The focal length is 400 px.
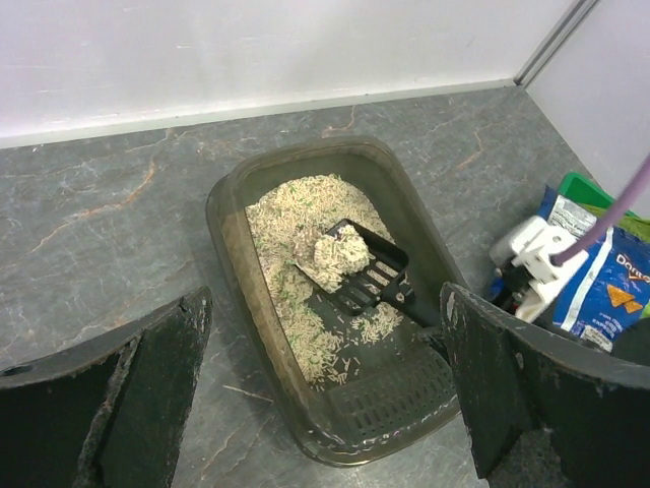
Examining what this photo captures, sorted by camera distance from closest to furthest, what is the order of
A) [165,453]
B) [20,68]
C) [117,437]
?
1. [117,437]
2. [165,453]
3. [20,68]

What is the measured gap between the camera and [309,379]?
448 millimetres

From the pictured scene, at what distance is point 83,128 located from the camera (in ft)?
1.750

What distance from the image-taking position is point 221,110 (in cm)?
60.9

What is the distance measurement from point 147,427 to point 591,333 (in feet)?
1.750

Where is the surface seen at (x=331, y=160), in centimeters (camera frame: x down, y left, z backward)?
(-11.5, 0.0, -54.1)

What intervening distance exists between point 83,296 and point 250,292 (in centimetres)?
19.6

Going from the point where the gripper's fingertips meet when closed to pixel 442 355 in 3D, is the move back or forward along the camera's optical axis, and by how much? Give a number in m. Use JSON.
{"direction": "forward", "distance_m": 0.226}

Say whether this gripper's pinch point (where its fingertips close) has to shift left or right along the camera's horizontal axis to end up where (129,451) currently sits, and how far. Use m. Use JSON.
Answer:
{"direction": "left", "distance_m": 0.044}

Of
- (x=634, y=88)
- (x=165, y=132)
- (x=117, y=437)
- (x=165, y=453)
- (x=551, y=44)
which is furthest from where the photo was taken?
(x=551, y=44)

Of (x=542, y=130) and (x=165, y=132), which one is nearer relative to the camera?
(x=165, y=132)

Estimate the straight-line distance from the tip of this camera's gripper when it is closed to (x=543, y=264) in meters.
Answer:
0.165

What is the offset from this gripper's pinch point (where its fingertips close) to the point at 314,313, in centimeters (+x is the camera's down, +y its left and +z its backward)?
(6.4, 1.8, -33.5)

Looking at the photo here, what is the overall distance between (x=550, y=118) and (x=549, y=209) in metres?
0.400

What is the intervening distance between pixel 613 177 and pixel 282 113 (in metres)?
0.647

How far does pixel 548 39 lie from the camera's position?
80.0 cm

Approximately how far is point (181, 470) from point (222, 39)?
511 millimetres

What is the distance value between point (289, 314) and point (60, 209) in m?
0.303

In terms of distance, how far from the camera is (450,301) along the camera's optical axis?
0.452ft

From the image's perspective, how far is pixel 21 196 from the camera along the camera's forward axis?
469 millimetres

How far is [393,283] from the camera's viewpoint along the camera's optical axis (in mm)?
454

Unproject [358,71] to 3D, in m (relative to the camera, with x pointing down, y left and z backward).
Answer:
(-0.294, -0.045, -0.673)

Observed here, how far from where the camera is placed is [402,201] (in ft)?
1.745

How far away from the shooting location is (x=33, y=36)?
1.410 feet

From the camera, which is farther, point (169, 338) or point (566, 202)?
point (566, 202)

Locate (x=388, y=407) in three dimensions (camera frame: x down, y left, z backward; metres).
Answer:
(0.159, -0.056, -0.389)

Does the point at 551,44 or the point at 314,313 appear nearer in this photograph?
the point at 314,313
